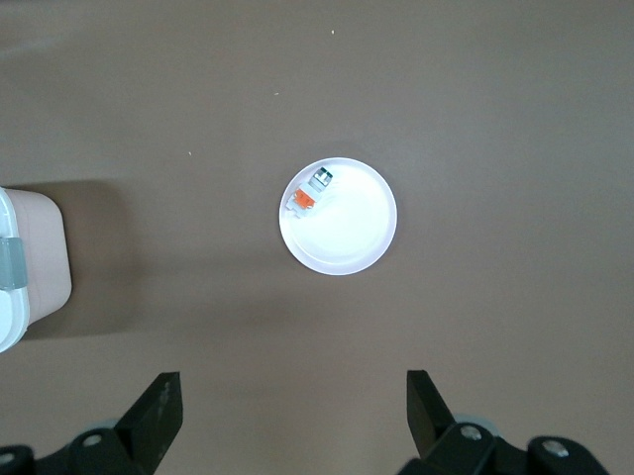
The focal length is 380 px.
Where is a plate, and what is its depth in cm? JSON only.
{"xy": [344, 235], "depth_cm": 61.8}
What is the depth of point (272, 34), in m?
0.59
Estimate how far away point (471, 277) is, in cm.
62.4
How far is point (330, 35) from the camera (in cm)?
59.2
